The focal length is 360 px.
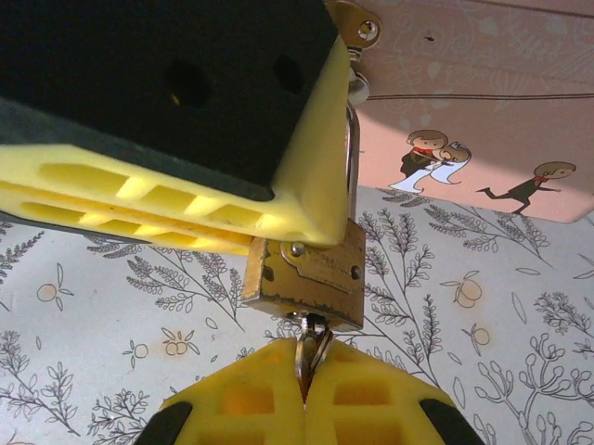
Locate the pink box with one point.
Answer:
(483, 111)

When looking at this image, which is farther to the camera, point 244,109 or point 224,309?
point 224,309

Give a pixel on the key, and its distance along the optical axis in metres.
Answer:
(313, 336), 0.084 metres

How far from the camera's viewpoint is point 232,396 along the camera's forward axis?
0.069m

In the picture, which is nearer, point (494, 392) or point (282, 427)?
point (282, 427)

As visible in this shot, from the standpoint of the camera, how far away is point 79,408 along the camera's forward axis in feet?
0.466

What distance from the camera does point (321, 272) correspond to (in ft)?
0.264

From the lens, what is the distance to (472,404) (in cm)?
14.5

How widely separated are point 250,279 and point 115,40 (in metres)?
0.050

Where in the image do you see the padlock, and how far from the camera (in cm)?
[311,276], 7.9 cm

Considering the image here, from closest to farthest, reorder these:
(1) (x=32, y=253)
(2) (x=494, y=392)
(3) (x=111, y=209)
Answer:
(3) (x=111, y=209), (2) (x=494, y=392), (1) (x=32, y=253)

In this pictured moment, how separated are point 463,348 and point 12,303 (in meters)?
0.198

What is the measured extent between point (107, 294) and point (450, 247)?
0.159 meters

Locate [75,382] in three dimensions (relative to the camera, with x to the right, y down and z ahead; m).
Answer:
(-0.091, 0.065, 0.146)

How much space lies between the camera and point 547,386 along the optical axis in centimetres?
14.8

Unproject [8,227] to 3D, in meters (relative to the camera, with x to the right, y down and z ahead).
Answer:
(-0.140, 0.003, 0.172)

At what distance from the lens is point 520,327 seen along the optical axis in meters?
0.157

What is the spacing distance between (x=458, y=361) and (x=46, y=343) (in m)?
0.174

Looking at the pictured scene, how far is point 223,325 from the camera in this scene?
156 millimetres

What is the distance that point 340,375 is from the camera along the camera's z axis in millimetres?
72
